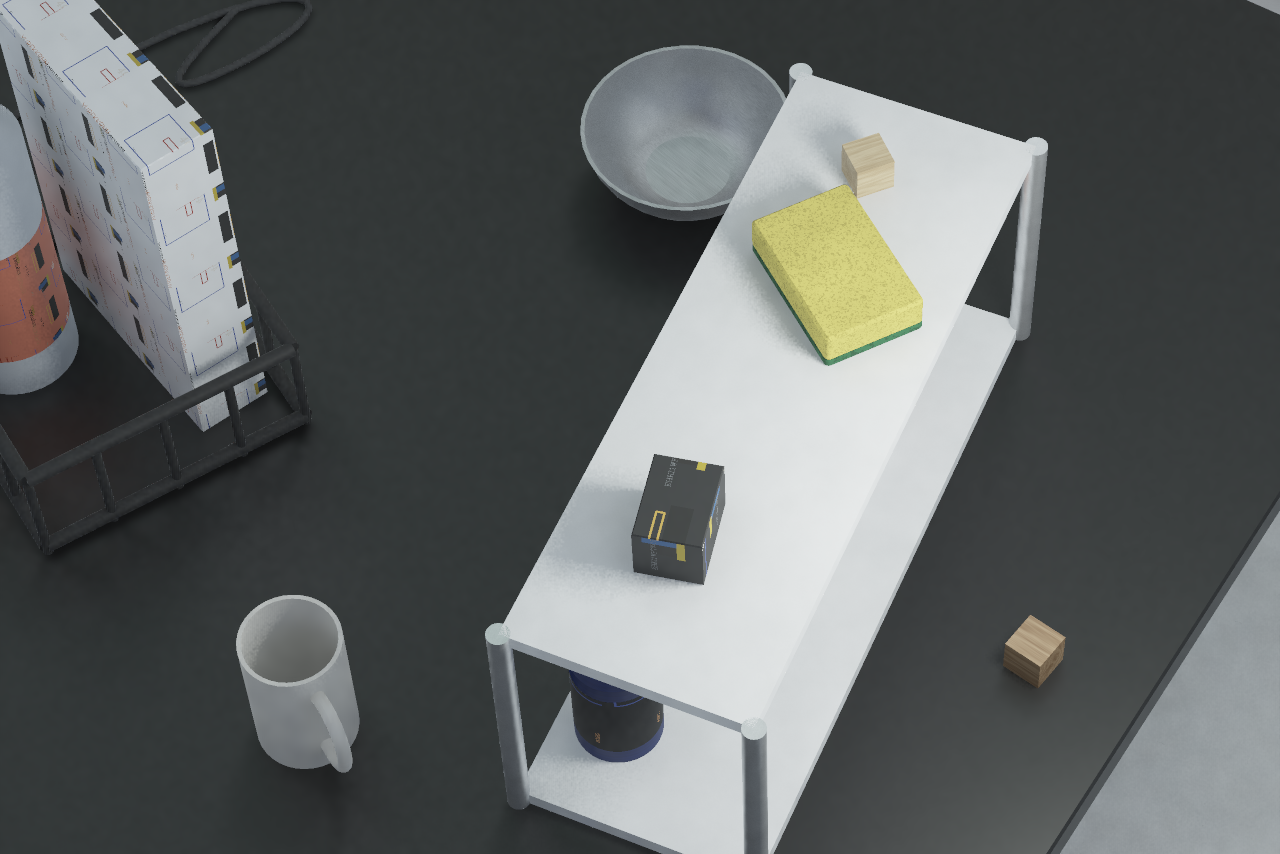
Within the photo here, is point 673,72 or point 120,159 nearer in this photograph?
point 120,159

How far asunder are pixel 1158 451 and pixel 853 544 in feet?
0.766

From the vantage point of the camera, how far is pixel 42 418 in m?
2.580

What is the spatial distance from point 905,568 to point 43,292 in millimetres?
637

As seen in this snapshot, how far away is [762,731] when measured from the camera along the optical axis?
7.116 ft

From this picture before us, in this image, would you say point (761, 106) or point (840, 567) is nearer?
point (840, 567)

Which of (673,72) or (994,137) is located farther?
(673,72)

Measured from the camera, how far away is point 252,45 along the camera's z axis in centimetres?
277.3

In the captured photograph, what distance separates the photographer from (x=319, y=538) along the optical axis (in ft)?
8.247

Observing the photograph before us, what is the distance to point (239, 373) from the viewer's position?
248.1cm

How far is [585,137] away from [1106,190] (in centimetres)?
39.1

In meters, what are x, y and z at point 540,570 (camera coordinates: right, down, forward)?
(-0.062, 0.090, 2.240)

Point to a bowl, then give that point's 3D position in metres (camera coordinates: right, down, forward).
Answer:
(679, 129), at (0.030, -0.225, 2.704)

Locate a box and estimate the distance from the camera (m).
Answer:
[678, 519], 2.205 m

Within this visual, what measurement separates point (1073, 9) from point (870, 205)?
0.449 m

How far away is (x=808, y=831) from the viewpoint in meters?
2.370

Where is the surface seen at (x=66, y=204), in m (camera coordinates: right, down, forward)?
(-0.407, -0.158, 2.536)

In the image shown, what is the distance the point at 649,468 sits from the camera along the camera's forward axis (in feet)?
7.481

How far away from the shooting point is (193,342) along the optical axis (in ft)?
8.154
